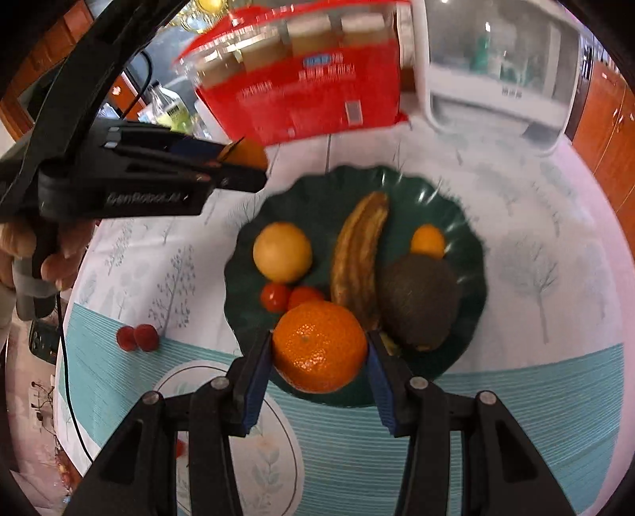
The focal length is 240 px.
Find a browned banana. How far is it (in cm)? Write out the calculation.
Pixel: (359, 254)
Opposite edges: (332, 257), (375, 261)
Apparent size = √((375 - 332)² + (261 - 257)²) = 43 px
True size ≈ 3.4 cm
Depth = focal length × true size / apparent size = 240 × 3.4 / 43 = 19.0 cm
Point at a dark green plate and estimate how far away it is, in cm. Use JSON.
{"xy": [318, 199], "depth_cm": 26.0}
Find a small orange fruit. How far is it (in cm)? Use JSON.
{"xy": [427, 241], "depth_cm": 18.9}
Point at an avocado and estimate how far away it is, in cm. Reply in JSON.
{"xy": [419, 302], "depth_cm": 14.7}
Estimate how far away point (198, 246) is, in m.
0.29
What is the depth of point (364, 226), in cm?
19.8
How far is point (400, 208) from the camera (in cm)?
23.3
